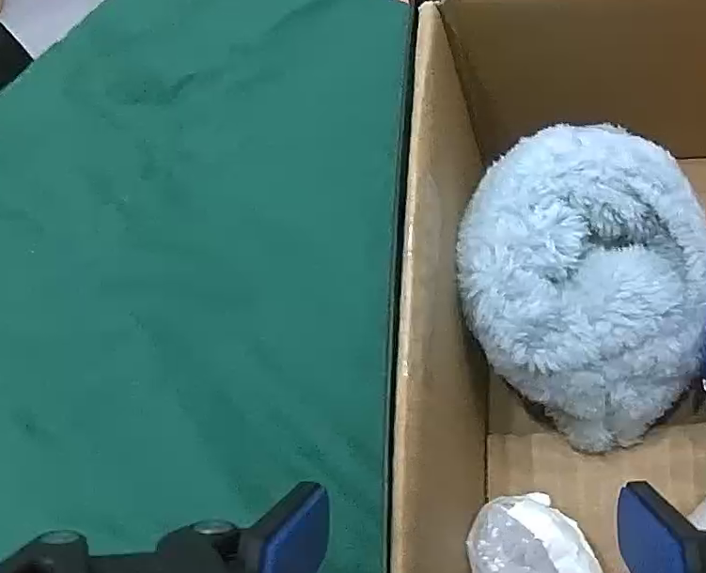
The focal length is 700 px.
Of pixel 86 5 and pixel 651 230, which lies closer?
pixel 651 230

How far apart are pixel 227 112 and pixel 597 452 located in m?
0.27

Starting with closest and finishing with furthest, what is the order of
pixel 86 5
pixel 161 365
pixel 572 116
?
pixel 572 116
pixel 161 365
pixel 86 5

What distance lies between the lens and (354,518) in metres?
0.25

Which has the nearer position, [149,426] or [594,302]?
[594,302]

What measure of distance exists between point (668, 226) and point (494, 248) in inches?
1.95

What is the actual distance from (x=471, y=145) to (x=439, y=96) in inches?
1.87

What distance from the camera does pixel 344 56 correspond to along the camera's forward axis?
1.217 feet

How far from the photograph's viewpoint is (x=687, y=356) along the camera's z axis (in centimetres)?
18.0

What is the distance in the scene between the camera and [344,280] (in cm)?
30.5

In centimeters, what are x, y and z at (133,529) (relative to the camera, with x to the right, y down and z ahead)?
(-10.1, 10.5, 28.9)

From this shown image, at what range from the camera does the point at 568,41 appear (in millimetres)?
220

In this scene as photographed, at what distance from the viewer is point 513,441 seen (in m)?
0.23

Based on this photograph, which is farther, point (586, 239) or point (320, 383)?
point (320, 383)

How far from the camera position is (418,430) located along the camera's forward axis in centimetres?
15.4

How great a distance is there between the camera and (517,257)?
185mm

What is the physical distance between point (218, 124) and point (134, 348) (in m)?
0.13

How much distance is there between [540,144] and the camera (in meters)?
0.20

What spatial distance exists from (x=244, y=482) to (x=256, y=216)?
0.13 meters

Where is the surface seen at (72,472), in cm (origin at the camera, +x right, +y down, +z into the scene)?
(-14.0, 8.7, 31.5)

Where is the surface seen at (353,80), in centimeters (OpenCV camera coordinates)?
(-0.2, -10.9, 36.0)

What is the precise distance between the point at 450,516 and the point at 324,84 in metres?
0.26

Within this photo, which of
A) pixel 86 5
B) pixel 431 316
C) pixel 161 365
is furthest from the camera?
pixel 86 5
